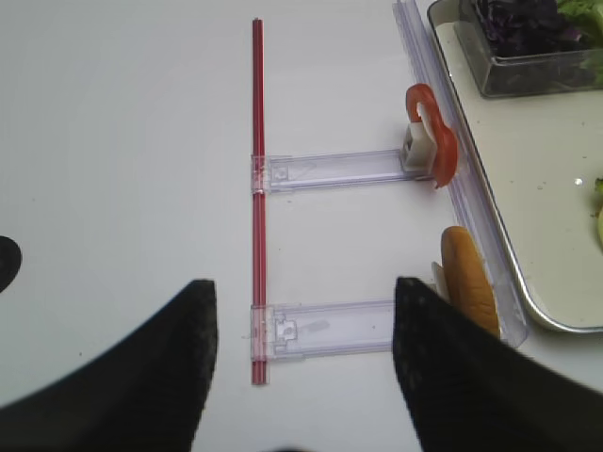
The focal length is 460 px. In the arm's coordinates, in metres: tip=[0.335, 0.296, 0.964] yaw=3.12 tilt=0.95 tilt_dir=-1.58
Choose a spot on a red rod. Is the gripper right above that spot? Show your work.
Red rod: pixel (258, 366)
Spot straight below the gripper: (308, 427)
Offset right in the image ≈ -0.034 m
Offset up in the image ≈ 0.037 m
Image right, in the arm's axes = (cos(yaw), sin(yaw)) = (cos(3.12), sin(3.12)) = (-1.000, 0.022)
Image up, in the arm's axes = (-sin(yaw), cos(yaw)) = (-0.022, -1.000)
Move = offset right * image right + offset up * image up = -0.034 * (-1.000, 0.022) + 0.037 * (-0.022, -1.000) = (0.033, -0.038) m
Target = tip + move = (0.335, 0.296) + (0.033, -0.038) = (0.368, 0.258) m
Length of the move = sqrt(0.033^2 + (-0.038)^2) = 0.050 m
Lined up (within 0.02 m)? 0.050 >= 0.02, so no
